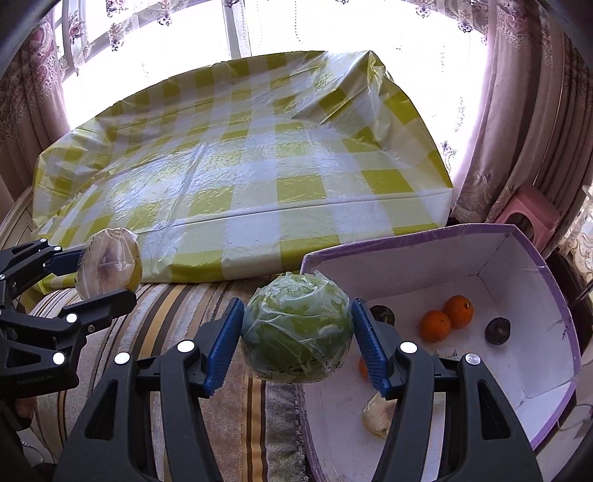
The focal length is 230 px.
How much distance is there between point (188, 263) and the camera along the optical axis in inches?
8.15

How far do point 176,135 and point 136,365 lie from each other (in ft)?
1.975

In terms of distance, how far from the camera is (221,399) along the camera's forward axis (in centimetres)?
12.0

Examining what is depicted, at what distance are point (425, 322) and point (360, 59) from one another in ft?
1.450

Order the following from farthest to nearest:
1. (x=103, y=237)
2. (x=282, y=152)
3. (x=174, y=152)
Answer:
(x=174, y=152)
(x=282, y=152)
(x=103, y=237)

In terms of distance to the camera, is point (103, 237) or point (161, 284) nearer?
point (103, 237)

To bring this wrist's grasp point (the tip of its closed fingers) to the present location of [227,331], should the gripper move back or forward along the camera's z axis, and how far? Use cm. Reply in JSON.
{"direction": "back", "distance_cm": 4.1}

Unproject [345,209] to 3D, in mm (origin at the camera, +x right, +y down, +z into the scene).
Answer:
(50, -40, 239)

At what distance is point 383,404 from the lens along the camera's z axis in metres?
0.171

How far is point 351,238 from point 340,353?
0.132 metres

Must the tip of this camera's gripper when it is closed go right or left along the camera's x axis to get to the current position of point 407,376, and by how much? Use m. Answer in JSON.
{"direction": "right", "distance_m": 0.034}

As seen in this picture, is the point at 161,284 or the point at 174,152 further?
the point at 174,152

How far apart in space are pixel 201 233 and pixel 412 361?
22.9 centimetres

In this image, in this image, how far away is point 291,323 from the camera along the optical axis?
0.092 meters

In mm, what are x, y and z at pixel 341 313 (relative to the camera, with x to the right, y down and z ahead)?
(20, 31, 102)

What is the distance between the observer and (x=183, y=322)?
0.163m

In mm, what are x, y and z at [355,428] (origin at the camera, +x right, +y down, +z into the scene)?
(61, 195, 180)

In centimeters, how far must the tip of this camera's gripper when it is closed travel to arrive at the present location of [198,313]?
10.0

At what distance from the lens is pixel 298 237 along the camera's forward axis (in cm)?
21.7

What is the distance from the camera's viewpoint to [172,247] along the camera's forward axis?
223 mm

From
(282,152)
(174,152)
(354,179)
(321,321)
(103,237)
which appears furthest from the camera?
(174,152)

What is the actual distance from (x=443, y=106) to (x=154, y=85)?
1.064 meters

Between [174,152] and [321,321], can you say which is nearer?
[321,321]

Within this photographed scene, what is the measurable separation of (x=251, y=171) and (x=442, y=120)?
2.946 feet

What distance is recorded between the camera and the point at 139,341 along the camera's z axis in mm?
137

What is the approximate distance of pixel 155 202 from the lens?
0.286 meters

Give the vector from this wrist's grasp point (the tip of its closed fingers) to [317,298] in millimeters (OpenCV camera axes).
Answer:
(7, -13, -30)
